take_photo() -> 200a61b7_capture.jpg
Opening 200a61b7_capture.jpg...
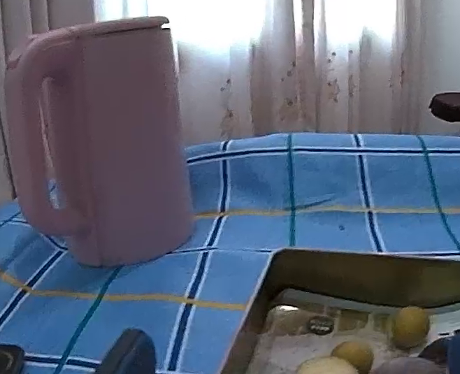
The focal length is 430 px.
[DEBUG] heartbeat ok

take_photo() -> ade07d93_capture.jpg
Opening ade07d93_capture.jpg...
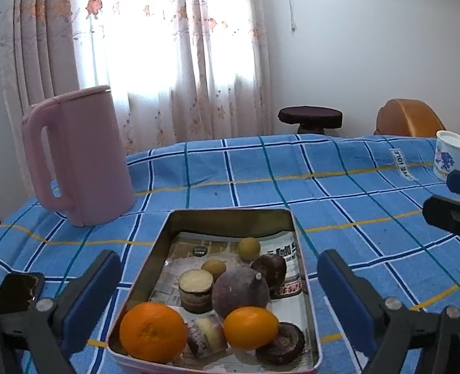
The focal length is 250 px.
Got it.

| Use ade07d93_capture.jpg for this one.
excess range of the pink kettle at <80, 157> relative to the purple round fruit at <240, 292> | 0.13 meters |
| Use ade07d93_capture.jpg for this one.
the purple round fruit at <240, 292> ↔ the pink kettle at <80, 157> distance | 0.29 meters |
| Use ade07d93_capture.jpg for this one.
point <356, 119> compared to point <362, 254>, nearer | point <362, 254> |
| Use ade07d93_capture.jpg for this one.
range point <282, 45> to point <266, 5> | 0.50 meters |
